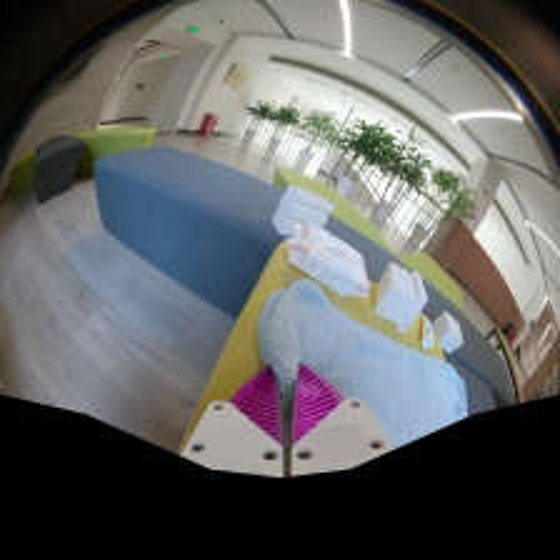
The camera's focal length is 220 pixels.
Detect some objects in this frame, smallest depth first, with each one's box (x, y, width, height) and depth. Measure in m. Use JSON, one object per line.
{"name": "white box", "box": [375, 262, 53, 70], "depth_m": 0.312}
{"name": "white tissue pack", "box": [288, 220, 82, 78], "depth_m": 0.324}
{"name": "white box", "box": [432, 312, 30, 40], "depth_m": 0.440}
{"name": "white tissue pack", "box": [272, 185, 63, 50], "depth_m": 0.490}
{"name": "blue upholstered bench", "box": [95, 148, 420, 260], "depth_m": 0.530}
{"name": "green upholstered bench", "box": [272, 168, 190, 144], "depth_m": 1.083}
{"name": "green potted plant", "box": [425, 168, 50, 70], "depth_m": 3.059}
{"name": "green potted plant", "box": [335, 120, 57, 75], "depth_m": 3.131}
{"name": "green potted plant", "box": [372, 128, 58, 97], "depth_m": 3.147}
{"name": "red fire extinguisher", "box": [200, 112, 18, 23], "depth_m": 3.968}
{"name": "green potted plant", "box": [295, 110, 43, 60], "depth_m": 4.864}
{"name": "green potted plant", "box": [268, 105, 32, 53], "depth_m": 4.923}
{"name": "green potted plant", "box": [242, 100, 33, 45], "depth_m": 4.966}

